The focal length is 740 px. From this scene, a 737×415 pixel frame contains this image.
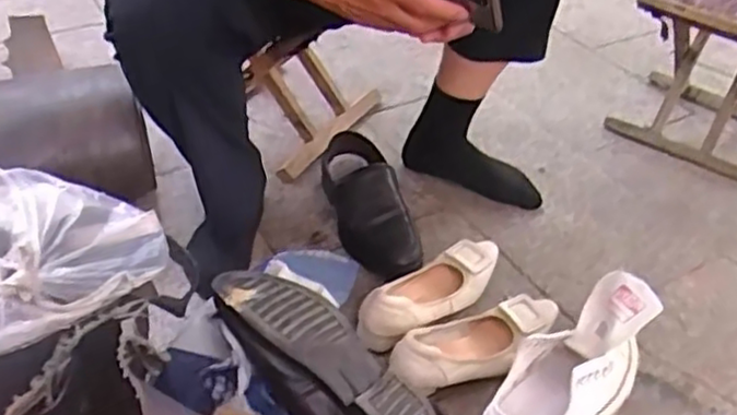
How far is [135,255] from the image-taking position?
73.0cm

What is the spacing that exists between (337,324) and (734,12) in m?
0.809

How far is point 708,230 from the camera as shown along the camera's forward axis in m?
1.116

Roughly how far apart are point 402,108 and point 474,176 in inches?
9.86

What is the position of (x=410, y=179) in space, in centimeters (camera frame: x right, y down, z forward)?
(6.7, -4.4, 118.2)

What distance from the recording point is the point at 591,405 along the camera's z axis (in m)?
0.776

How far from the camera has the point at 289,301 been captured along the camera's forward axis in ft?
2.550

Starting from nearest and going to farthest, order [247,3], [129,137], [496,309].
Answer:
[247,3]
[496,309]
[129,137]

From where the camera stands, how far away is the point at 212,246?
3.512 ft

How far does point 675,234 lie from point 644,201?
0.254 ft

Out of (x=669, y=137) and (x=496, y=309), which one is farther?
(x=669, y=137)

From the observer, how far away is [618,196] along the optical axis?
1.172m

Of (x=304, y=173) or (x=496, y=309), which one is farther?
(x=304, y=173)

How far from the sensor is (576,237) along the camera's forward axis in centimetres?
109.7

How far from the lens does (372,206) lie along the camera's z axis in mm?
1034

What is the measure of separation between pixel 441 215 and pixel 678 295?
0.345 meters

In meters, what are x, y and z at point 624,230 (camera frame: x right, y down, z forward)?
(0.383, 0.035, 1.110)

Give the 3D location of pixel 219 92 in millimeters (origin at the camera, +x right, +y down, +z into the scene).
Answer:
(-174, -134, 865)

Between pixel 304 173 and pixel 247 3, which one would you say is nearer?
pixel 247 3

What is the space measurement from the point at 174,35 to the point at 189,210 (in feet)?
1.477

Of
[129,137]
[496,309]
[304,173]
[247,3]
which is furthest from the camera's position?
[304,173]

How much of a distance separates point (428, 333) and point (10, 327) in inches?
18.11

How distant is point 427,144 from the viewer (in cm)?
116.6
